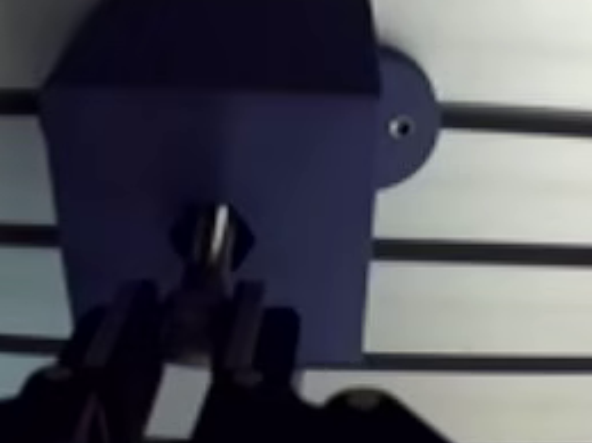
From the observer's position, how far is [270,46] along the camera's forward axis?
205 mm

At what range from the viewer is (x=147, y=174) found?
0.192 meters

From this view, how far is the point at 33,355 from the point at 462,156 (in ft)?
0.575

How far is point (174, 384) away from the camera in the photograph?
1.056 ft

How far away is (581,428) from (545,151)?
12.9 cm

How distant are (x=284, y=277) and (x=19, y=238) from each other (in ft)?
0.425

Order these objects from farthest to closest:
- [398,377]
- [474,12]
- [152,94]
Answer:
[398,377], [474,12], [152,94]

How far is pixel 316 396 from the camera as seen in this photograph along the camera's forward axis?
31.9 cm

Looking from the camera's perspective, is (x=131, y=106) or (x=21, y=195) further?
(x=21, y=195)

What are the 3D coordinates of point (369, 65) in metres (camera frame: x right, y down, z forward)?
(0.016, -0.035, 0.196)

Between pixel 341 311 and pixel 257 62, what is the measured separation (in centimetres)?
6.2

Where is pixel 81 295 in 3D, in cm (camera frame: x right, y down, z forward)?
(-5.2, 1.8, 20.9)

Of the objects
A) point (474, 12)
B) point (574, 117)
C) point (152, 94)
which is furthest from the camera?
point (574, 117)

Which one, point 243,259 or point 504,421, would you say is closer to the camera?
point 243,259

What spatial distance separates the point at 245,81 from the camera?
0.188 meters

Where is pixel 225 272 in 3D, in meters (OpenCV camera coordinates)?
(-0.015, 0.011, 0.188)

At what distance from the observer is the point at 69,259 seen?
0.668 ft

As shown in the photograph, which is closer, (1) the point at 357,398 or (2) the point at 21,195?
(1) the point at 357,398

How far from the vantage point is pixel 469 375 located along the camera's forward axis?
318mm

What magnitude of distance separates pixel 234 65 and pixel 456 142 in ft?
0.313

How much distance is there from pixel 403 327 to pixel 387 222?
0.147ft

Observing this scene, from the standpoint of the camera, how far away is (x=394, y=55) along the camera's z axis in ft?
0.802

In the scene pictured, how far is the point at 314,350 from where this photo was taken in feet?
0.704
